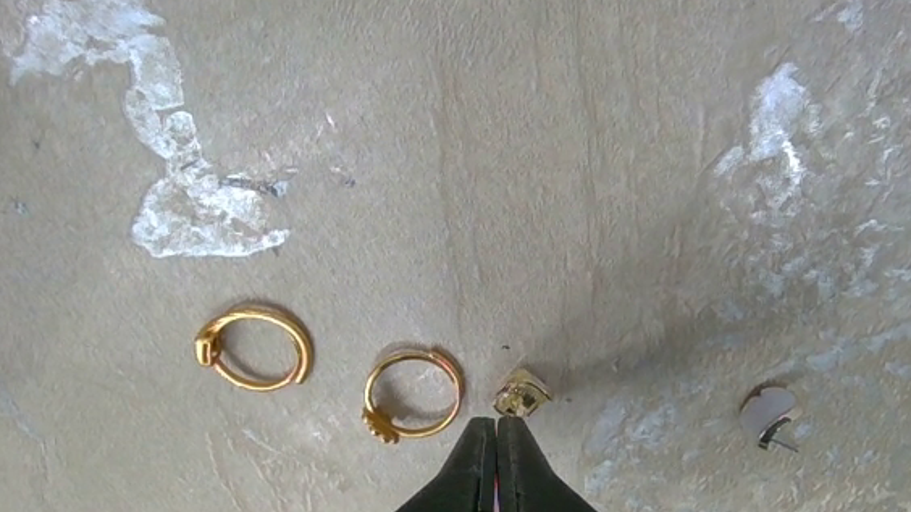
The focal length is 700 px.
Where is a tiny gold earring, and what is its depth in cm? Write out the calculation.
Location: (522, 393)
Edge pixels: (495, 410), (541, 379)
Span in pixels = √((541 - 495)² + (410 - 379)²) = 55 px
Actual span ≈ 1.3 cm
Depth = focal length · actual span / span in pixels = 700 · 1.3 / 55 = 16.5 cm
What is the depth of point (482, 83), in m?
0.125
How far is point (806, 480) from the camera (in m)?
0.163
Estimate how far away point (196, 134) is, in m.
0.135
